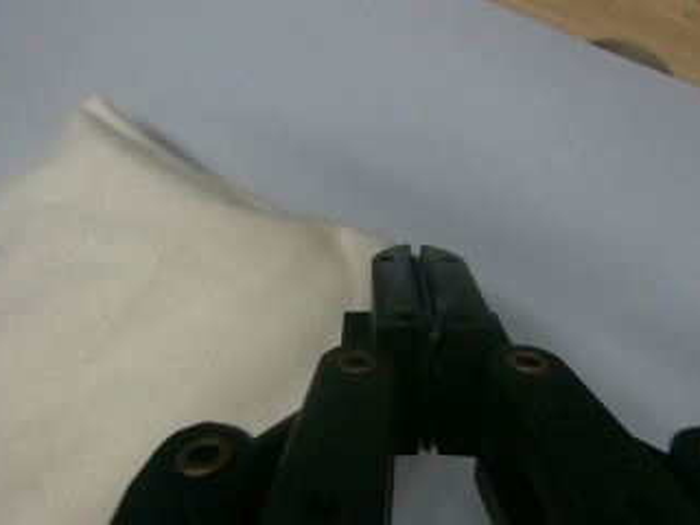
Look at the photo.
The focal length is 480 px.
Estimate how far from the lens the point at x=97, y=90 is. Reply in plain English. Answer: The range from the camera to the point at x=97, y=90 is 18 cm.
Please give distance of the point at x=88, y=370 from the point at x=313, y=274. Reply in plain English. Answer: The point at x=313, y=274 lies at a distance from the point at x=88, y=370 of about 7 cm.
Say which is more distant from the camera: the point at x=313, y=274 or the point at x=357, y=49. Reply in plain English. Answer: Between the point at x=313, y=274 and the point at x=357, y=49, the more distant from the lens is the point at x=357, y=49.
